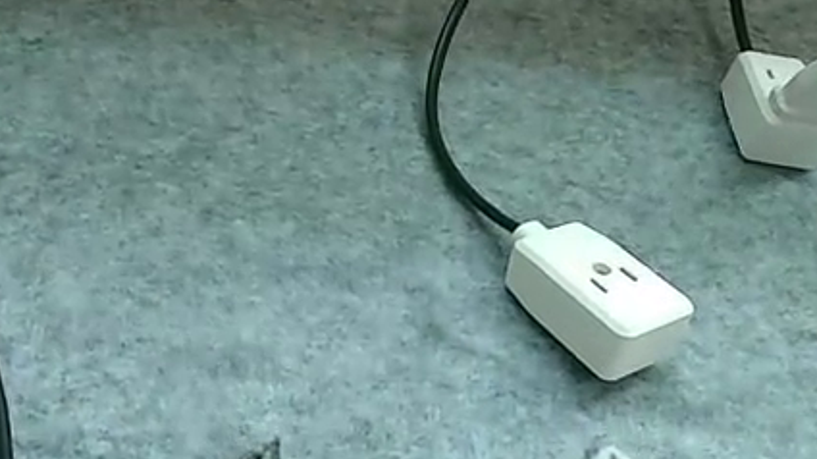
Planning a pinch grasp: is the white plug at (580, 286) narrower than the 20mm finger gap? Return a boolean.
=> False
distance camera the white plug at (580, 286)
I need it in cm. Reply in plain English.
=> The camera is separated from the white plug at (580, 286) by 24.5cm.
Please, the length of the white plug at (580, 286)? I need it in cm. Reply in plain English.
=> Based on the photo, the length of the white plug at (580, 286) is estimated at 5.5cm.
